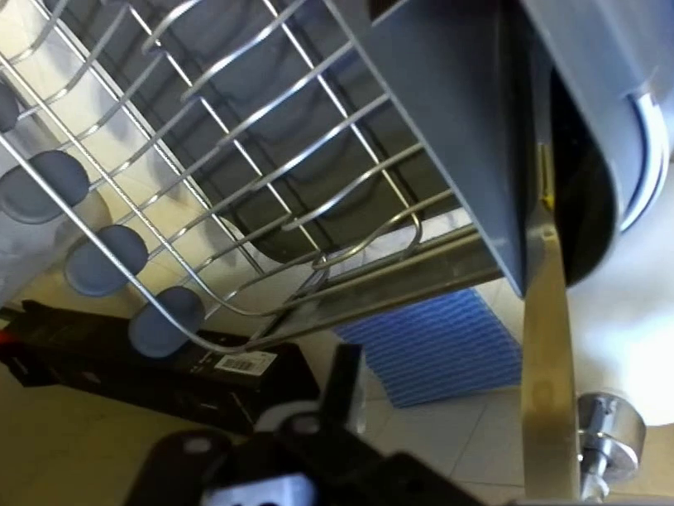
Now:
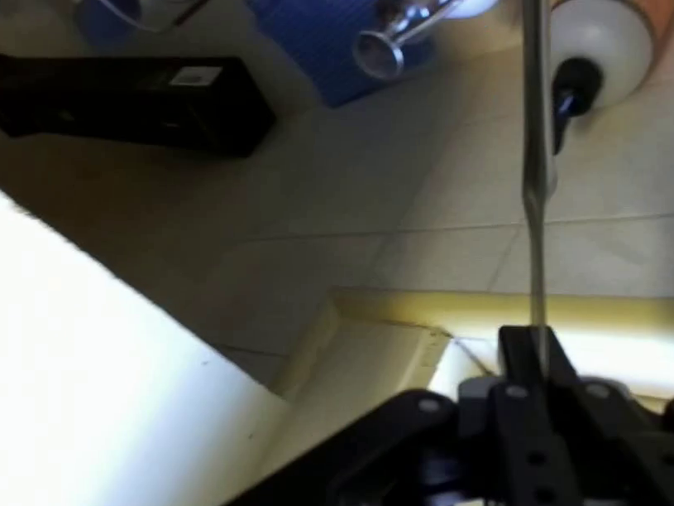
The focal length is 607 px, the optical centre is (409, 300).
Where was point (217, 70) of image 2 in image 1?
[271, 358]
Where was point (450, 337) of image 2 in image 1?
out of view
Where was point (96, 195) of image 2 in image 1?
[104, 447]
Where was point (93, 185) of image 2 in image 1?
[102, 432]
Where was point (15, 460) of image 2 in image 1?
out of view
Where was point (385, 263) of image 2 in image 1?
out of view
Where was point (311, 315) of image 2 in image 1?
out of view
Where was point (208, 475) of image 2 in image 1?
out of view
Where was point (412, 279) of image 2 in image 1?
out of view
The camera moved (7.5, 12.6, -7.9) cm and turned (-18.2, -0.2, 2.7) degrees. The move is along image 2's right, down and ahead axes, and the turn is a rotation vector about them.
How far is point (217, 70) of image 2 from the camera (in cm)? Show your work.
Match in image 1: (271, 358)
Lens distortion: small
Corrected for the turn = (271, 358) rotated by (18.2, 0.2, -2.7) degrees = (269, 169)
Shift in y = 169 - 70 = 99 px
Pixels from centre = 169 - 300 = -131 px
Depth = (focal length * move down - pixels from centre * move ahead) / shift = (607 * 12.6 - (-131) * (-7.9)) / 99 = (7648.2 - 1034.9) / 99 = 6613.3 / 99 = 66.8 cm
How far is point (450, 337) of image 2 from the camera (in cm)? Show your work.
Match in image 1: out of view, so can't triangulate
Estimated depth ≈ 36.5 cm
